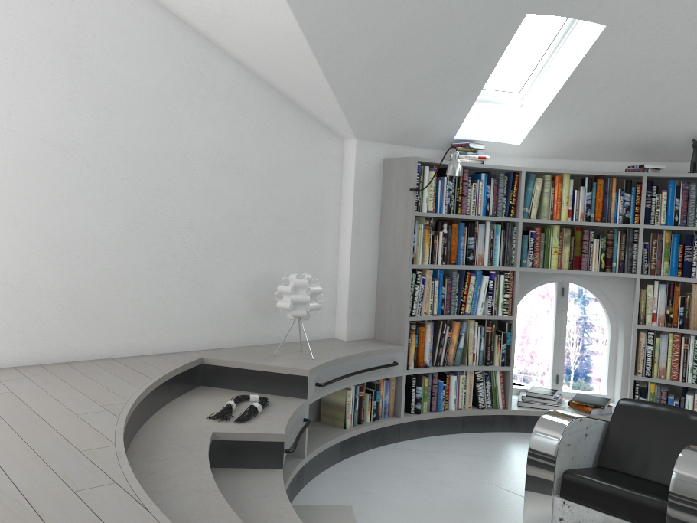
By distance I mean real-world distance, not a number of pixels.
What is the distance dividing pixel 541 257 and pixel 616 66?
1.53 meters

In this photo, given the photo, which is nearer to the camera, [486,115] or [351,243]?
[351,243]

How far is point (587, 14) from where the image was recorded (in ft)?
13.9

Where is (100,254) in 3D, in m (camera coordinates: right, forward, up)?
(-1.43, 3.92, 0.04)

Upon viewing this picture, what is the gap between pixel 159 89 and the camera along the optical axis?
13.3ft

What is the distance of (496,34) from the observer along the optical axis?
4.27 meters

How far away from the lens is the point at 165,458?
292 centimetres

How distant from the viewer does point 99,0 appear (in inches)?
150

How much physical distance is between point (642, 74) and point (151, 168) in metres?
3.34

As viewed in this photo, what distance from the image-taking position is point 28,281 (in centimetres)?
369

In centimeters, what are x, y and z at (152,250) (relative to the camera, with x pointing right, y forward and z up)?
(-118, 412, 7)

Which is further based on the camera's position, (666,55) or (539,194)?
(539,194)

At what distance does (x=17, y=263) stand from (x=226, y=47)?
1.79 m

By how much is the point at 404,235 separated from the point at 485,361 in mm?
1217

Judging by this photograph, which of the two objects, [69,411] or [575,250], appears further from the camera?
[575,250]

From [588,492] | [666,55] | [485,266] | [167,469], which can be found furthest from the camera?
[485,266]

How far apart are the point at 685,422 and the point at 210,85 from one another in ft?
10.9

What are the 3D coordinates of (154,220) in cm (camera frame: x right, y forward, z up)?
(-117, 411, 25)

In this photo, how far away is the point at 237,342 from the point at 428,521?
5.56 feet

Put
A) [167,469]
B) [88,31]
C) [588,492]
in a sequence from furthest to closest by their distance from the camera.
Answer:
[88,31] > [588,492] > [167,469]

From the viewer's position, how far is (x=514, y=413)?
208 inches

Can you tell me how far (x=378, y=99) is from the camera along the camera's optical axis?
453 cm

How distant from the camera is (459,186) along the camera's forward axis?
16.6 ft
